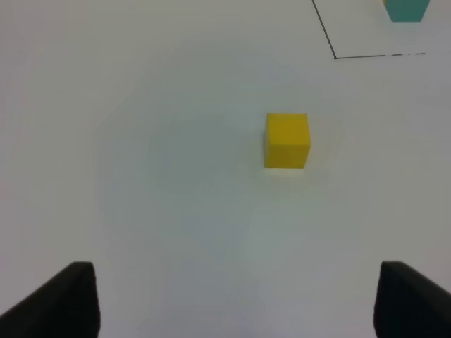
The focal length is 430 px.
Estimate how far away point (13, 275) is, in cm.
27.1
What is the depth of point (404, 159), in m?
0.35
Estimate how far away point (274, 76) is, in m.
0.41
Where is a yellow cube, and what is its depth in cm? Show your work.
Location: (287, 135)
Edges: (287, 113), (287, 167)
Apparent size = 167 - 113 = 54 px
True size: about 4.1 cm
Distance = focal length * true size / apparent size = 430 * 4.1 / 54 = 32.6 cm
